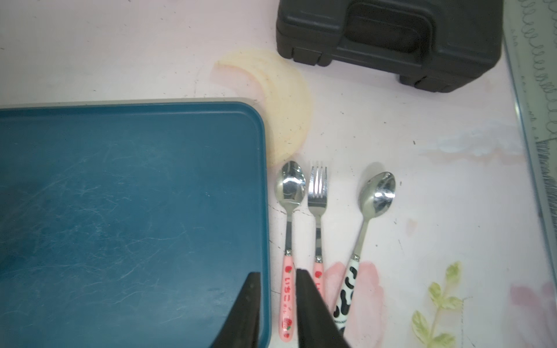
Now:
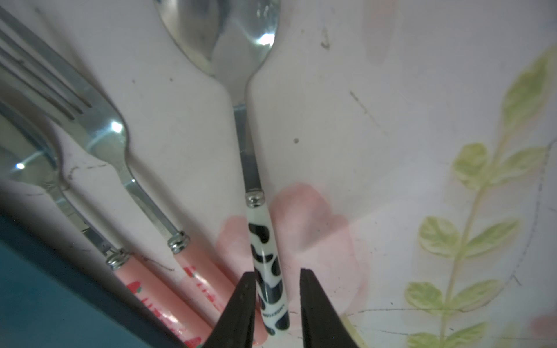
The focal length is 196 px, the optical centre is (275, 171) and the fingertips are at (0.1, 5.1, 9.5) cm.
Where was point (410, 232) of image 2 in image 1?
[408, 315]
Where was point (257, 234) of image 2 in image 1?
[352, 272]
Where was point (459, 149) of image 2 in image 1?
[431, 282]
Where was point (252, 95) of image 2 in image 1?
[368, 223]
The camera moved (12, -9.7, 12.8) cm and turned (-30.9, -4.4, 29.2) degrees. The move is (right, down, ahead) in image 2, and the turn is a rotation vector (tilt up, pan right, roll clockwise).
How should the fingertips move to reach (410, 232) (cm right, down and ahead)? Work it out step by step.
Match in image 1: (408, 315)
Lens distortion: small, but non-square pixels can throw off triangulation
Depth by eye ≈ 10.2 cm
Right of the camera ≈ 7.1 cm
Down from the camera ≈ 3.0 cm
Offset = (right, down, depth) - fingertips = (7.1, 3.0, 10.2) - (0.1, 5.1, 9.5) = (7.0, -2.1, 0.7) cm
Between the fingers? no
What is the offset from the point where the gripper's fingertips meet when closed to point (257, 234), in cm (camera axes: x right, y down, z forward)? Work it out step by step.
Match in image 1: (352, 272)
Lens distortion: small
Without the rotation = (352, 272) rotated by (30.9, 4.4, -29.2) degrees = (377, 113)
Shift in y = 113 - 234 = -121 px
Pixels from centre = 113 - 171 = -58 px
Depth = (focal length * move down - pixels from centre * move ahead) / shift = (196 * (-9.7) - (-58) * 12.8) / (-121) = (-1901.2 - (-742.4)) / (-121) = -1158.8 / (-121) = 9.6 cm
Right of the camera ≈ -0.9 cm
Down from the camera ≈ 2.9 cm
Offset = (right, down, depth) - fingertips = (-0.9, 2.9, 9.6) - (0.1, 5.1, 9.5) = (-1.0, -2.2, 0.1) cm
Between the fingers? no
